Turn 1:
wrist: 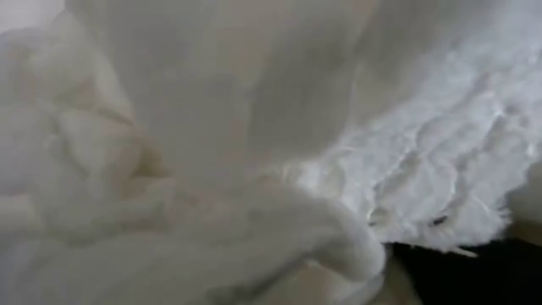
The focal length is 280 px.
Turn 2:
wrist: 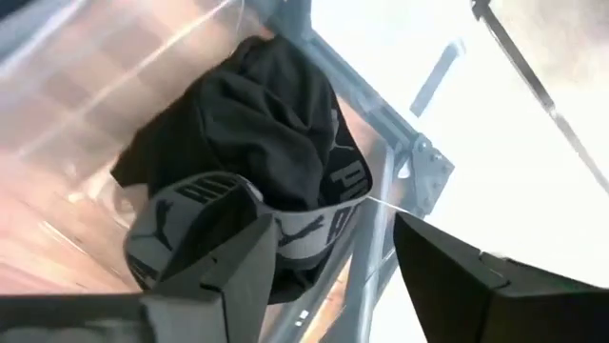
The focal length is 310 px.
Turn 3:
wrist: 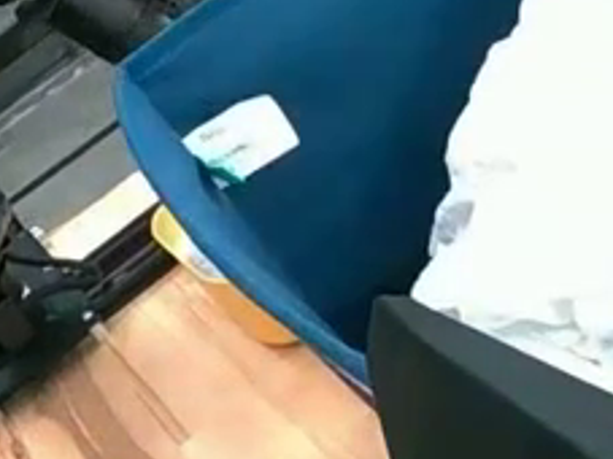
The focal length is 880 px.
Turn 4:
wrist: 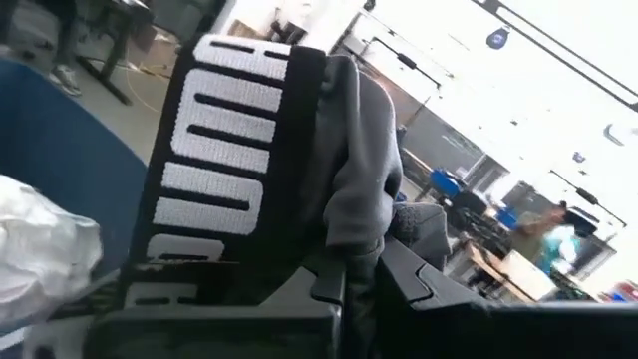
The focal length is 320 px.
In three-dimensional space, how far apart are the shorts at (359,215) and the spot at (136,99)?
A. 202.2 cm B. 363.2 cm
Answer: B. 363.2 cm
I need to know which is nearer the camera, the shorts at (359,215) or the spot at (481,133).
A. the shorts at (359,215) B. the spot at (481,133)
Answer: A. the shorts at (359,215)
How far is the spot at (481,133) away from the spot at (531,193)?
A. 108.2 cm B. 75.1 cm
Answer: A. 108.2 cm
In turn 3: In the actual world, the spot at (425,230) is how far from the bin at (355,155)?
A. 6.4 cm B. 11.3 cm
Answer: A. 6.4 cm
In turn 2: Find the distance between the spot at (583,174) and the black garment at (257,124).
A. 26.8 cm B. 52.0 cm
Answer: B. 52.0 cm
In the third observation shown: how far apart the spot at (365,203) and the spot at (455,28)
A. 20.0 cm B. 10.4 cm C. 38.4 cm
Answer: B. 10.4 cm
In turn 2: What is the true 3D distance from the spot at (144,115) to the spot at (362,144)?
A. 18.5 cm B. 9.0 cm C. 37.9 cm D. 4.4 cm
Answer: A. 18.5 cm
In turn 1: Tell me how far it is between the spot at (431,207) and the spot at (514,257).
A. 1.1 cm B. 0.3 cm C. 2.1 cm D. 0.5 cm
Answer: C. 2.1 cm
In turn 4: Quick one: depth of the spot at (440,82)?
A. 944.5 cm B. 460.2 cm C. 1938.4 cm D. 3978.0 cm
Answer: B. 460.2 cm
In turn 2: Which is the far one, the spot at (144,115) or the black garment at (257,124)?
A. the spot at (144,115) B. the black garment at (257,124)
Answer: A. the spot at (144,115)
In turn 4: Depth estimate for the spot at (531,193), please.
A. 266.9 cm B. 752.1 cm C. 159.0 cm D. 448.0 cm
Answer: D. 448.0 cm
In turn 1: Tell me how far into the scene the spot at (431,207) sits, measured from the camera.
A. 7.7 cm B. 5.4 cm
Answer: A. 7.7 cm
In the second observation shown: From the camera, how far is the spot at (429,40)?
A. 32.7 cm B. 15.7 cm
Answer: A. 32.7 cm
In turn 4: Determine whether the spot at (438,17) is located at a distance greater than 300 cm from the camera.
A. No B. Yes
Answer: B. Yes
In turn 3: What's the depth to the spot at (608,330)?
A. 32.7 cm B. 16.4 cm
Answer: A. 32.7 cm
